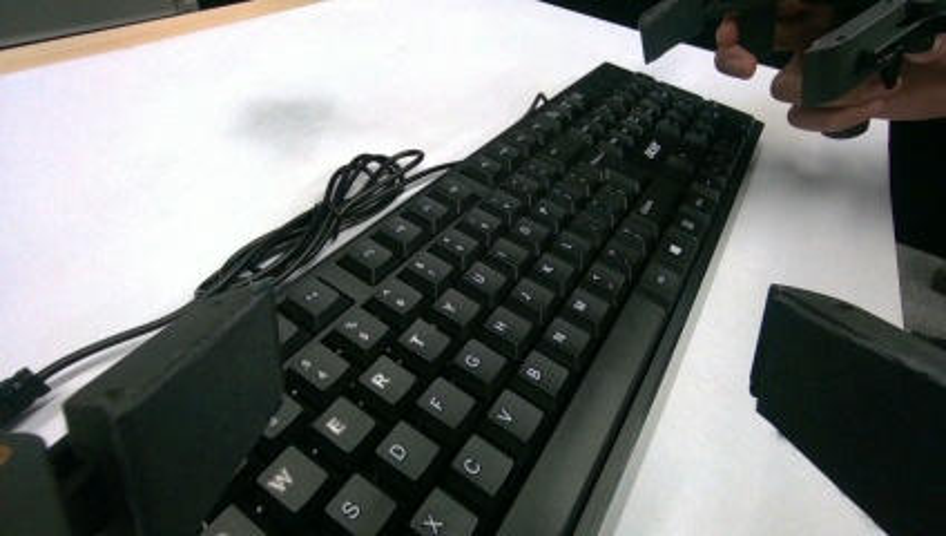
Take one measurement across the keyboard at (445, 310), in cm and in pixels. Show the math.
Physical size ≈ 12.8 cm
Endpoints: (323, 261), (653, 396)
Apparent size = sqrt((653 - 323)^2 + (396 - 261)^2) = 357 px
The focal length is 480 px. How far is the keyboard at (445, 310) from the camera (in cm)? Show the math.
Depth = focal length * physical size / apparent size = 480 * 12.8 / 357 = 17.2 cm
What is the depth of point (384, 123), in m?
0.304
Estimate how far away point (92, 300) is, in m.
0.181
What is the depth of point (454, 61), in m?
0.392
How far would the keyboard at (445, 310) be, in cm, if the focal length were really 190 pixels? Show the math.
Depth = focal length * physical size / apparent size = 190 * 12.8 / 357 = 6.8 cm
